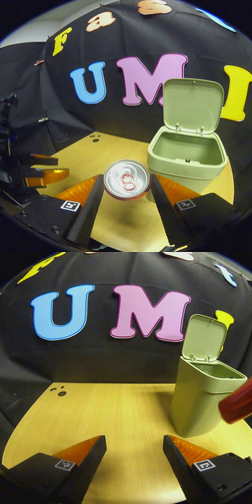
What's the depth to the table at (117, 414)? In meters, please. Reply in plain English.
Roughly 0.460m.
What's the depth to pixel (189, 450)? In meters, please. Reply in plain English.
Roughly 0.088m.
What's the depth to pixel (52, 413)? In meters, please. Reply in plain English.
Roughly 0.437m.
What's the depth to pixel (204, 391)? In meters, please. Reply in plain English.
Roughly 0.249m.
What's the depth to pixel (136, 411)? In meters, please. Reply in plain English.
Roughly 0.482m.
